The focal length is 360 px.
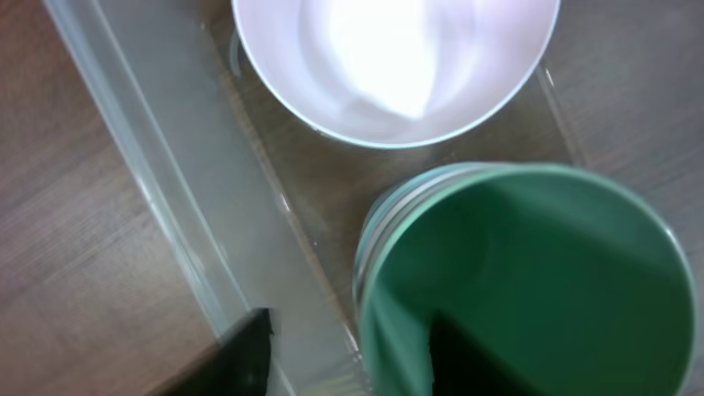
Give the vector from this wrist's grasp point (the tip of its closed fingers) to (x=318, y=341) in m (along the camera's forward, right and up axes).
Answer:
(0.115, -0.019, -0.050)

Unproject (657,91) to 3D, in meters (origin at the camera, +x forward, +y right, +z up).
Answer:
(0.191, 0.165, 0.058)

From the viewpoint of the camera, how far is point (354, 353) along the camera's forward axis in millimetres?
211

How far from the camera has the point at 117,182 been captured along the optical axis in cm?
20.3

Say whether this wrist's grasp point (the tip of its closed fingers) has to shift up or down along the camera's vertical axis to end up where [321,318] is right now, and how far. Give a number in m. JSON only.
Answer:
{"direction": "down", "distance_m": 0.036}

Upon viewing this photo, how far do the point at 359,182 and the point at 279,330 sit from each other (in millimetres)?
99

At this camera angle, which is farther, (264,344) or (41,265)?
(41,265)

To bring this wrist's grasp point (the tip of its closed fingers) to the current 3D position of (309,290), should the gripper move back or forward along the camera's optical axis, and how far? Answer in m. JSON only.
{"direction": "forward", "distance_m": 0.112}

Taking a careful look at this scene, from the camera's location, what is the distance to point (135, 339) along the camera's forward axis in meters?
0.213

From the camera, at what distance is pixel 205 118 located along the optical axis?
0.198 meters

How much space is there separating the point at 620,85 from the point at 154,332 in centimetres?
30.0

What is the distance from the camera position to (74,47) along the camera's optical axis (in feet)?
0.643

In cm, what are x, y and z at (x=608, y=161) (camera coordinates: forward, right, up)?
(19.5, 14.1, 2.1)

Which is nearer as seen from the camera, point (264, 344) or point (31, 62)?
point (264, 344)

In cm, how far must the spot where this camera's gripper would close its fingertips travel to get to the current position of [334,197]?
11.1

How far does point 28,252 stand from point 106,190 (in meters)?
0.062

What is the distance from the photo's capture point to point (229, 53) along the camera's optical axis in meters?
0.194

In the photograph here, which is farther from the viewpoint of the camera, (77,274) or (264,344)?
(77,274)

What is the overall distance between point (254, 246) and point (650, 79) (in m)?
0.236

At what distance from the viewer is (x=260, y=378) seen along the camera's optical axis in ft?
0.277

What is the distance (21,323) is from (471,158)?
283 millimetres

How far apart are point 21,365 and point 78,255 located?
80 millimetres

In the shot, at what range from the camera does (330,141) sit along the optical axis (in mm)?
197

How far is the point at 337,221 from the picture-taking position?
202 millimetres

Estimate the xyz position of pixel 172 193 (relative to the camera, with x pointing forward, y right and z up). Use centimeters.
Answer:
(20.3, -10.3, 0.3)
